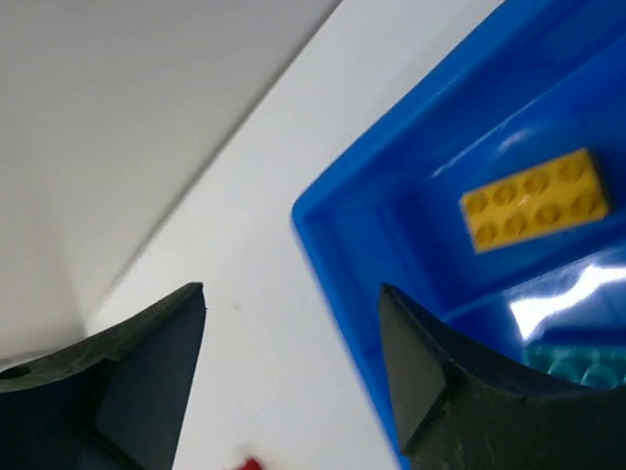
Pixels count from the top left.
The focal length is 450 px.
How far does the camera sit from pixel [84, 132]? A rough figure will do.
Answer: It's 34 centimetres away.
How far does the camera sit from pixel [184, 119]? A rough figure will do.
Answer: It's 38 centimetres away.
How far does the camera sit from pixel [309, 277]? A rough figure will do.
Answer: It's 38 centimetres away.
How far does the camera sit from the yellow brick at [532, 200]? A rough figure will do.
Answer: It's 22 centimetres away.
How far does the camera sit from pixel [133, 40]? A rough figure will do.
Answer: It's 28 centimetres away.
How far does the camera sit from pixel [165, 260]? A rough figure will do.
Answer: It's 57 centimetres away.
